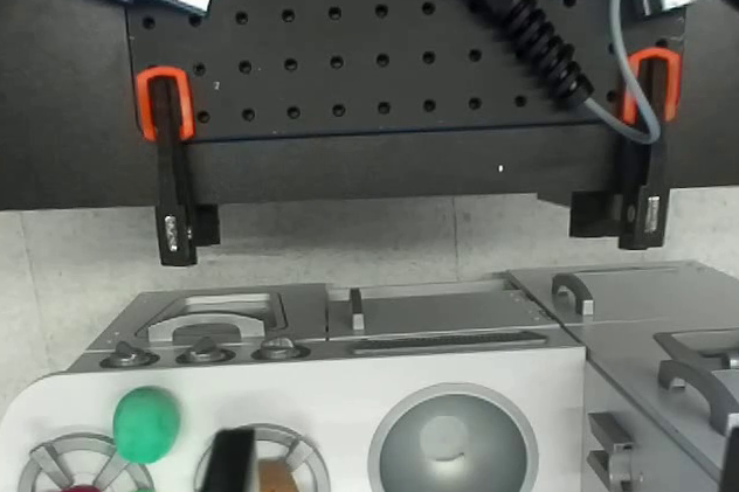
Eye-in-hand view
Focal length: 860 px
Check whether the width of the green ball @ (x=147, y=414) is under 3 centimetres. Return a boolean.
false
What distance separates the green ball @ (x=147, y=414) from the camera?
Close to 764 millimetres.
